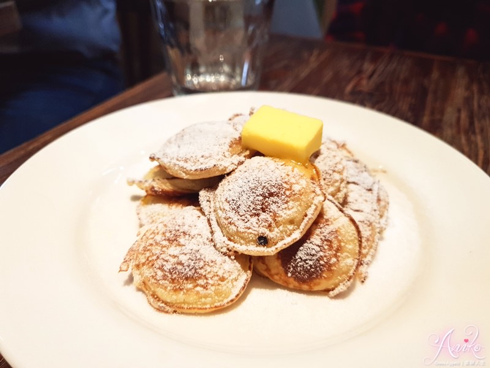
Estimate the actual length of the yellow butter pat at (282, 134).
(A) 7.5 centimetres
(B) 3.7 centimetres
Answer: B
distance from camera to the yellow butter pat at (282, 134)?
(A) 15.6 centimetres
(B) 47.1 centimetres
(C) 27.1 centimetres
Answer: C
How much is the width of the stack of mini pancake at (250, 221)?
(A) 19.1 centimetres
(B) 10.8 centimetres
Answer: B
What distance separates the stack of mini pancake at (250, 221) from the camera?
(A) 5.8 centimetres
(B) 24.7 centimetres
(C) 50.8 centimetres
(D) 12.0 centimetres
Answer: B
